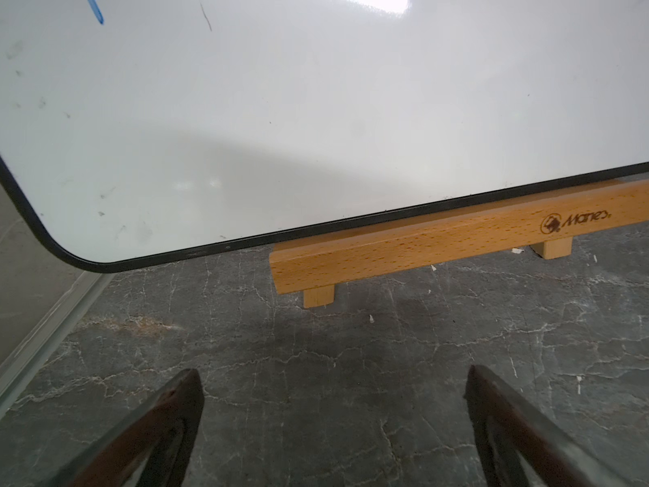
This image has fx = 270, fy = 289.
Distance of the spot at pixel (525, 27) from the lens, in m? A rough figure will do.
About 0.11 meters.
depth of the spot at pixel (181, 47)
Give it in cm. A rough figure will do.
About 10 centimeters.
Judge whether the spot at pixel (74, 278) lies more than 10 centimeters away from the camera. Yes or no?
Yes.
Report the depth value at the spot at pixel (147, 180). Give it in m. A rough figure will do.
About 0.12 meters.
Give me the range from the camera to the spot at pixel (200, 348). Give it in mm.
About 165 millimeters.
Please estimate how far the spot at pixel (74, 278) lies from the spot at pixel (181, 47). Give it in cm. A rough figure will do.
About 25 centimeters.
